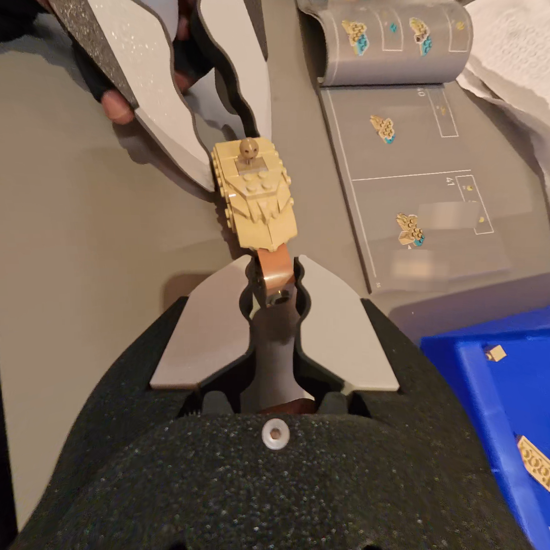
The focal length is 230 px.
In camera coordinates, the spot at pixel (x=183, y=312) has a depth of 86 mm.
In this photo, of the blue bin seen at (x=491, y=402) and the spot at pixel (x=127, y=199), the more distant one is the spot at pixel (x=127, y=199).
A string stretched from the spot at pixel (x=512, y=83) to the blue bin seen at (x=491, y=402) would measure 282 mm.
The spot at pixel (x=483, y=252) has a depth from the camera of 191 mm.
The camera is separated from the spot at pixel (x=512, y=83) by 213 mm.
